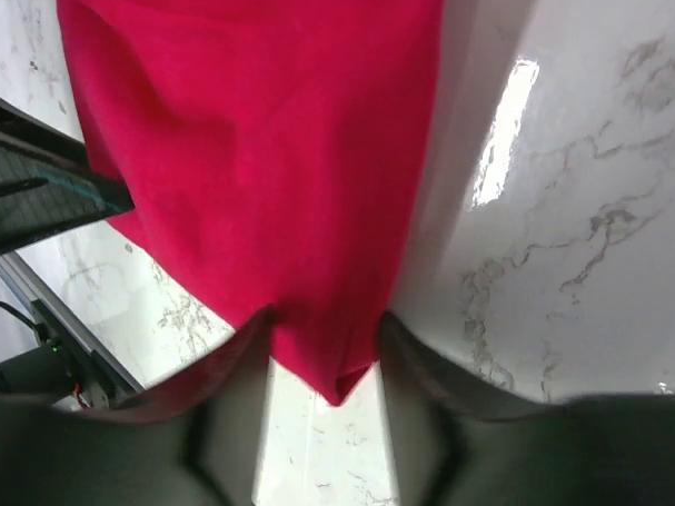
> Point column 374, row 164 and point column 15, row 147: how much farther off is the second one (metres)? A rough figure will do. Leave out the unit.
0.05
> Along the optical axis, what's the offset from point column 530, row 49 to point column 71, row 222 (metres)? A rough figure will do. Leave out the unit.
0.10
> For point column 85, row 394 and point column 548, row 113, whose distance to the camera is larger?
point column 85, row 394
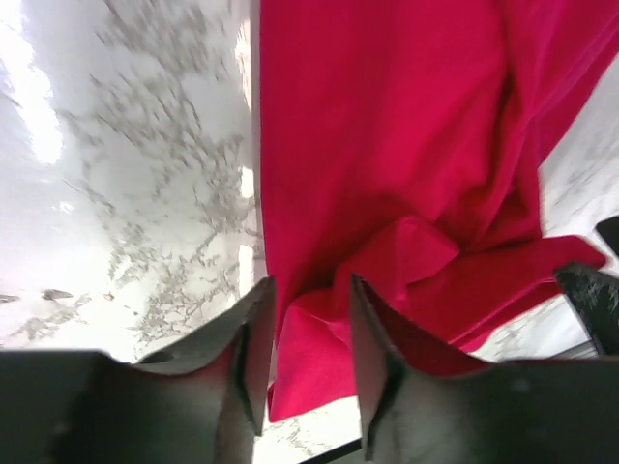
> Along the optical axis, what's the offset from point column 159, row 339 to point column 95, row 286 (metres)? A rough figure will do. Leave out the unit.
-0.03
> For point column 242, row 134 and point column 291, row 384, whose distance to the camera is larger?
point column 291, row 384
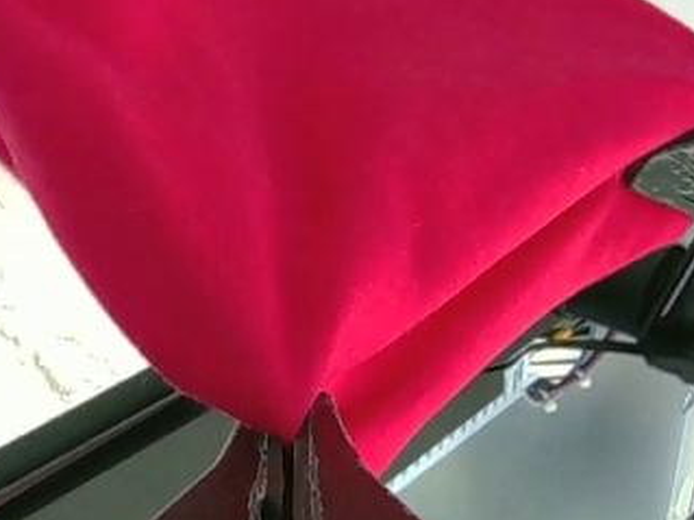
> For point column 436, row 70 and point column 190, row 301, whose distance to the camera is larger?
point column 436, row 70
